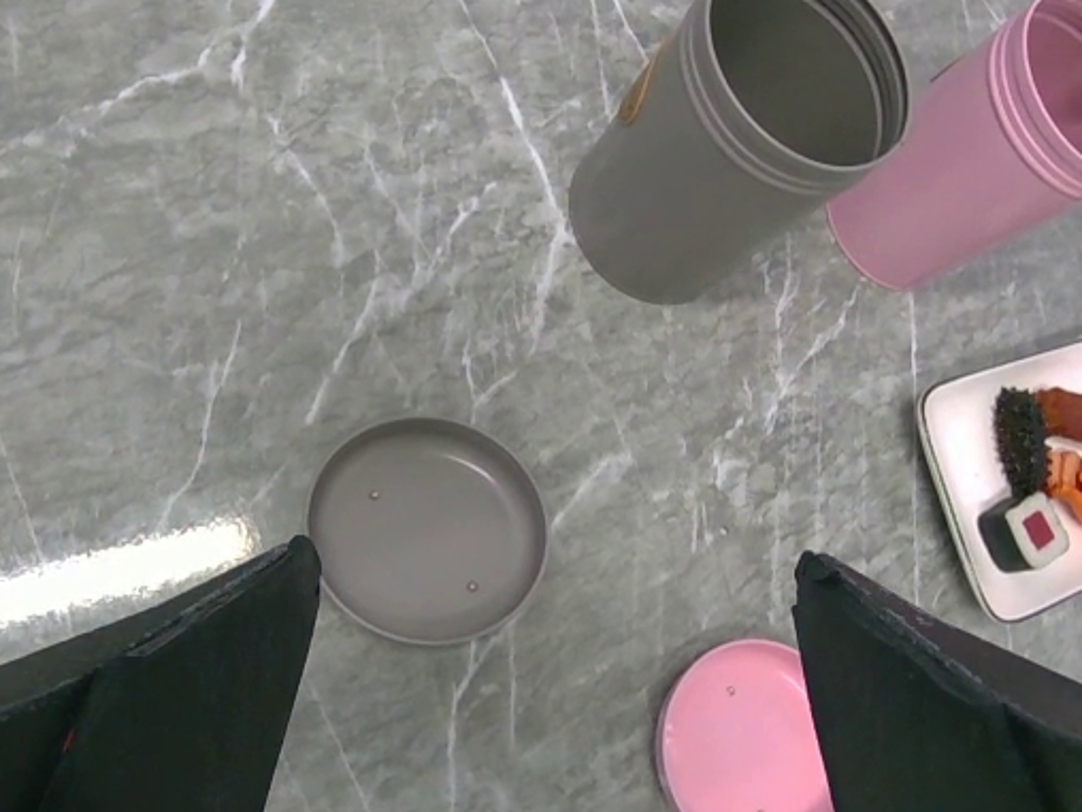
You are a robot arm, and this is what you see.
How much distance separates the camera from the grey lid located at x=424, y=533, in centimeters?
Roughly 40.4 cm.
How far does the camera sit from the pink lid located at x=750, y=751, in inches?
Roughly 17.5 in.
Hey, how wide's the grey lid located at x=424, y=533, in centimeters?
Roughly 11.3 cm.
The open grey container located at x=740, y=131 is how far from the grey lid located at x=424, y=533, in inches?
Roughly 9.0 in.
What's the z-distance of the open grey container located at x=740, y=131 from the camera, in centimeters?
Roughly 33.7 cm.
